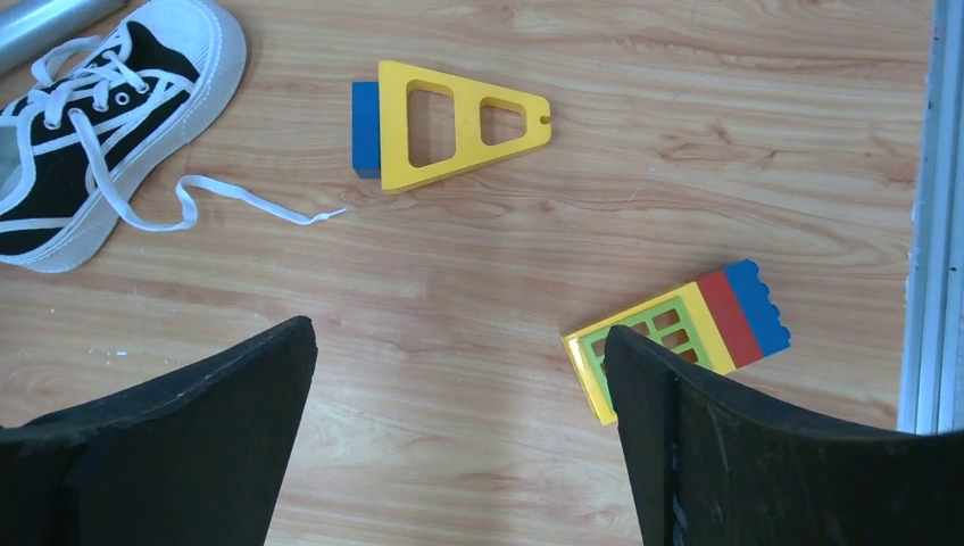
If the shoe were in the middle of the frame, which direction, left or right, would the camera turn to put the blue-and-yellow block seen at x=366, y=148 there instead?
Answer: right
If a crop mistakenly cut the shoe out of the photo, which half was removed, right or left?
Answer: left
